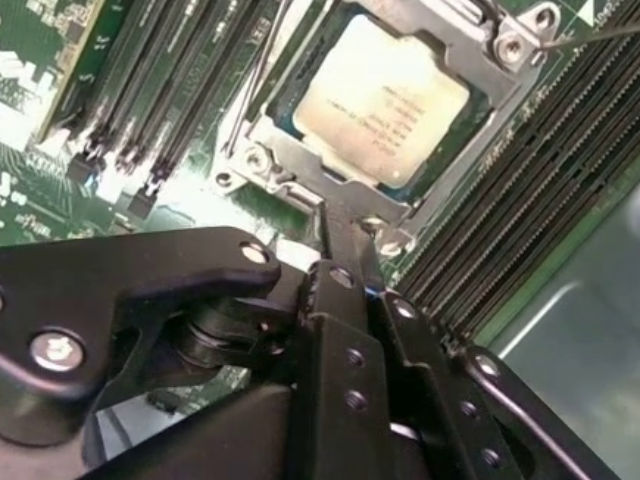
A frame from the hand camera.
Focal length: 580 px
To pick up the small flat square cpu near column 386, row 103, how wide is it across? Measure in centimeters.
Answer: It's about 4.4 centimeters across.
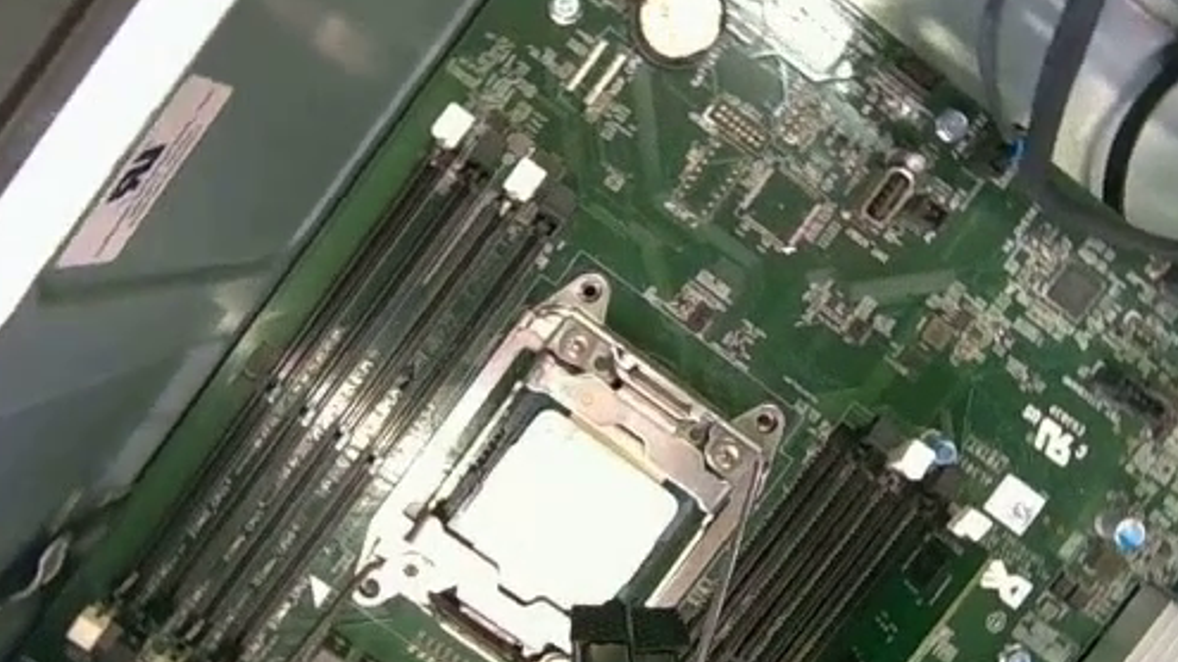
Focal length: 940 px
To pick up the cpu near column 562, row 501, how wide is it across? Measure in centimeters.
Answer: It's about 4.5 centimeters across.
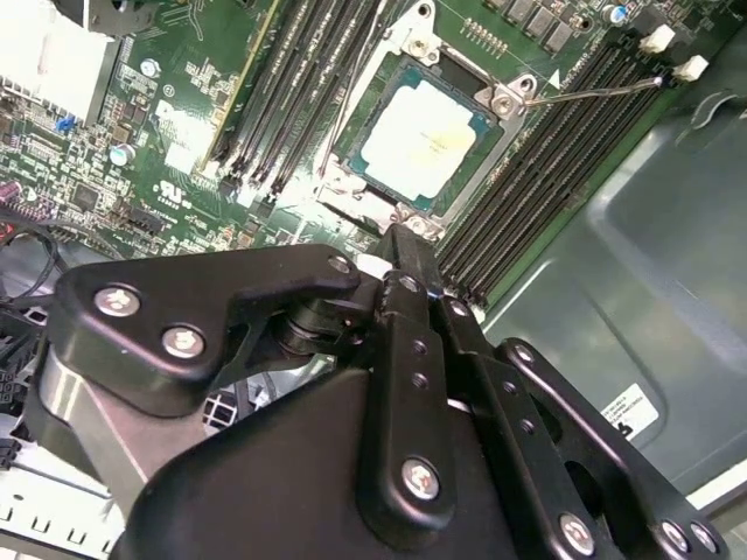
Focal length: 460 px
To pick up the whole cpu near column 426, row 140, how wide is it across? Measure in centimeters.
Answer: It's about 5.7 centimeters across.
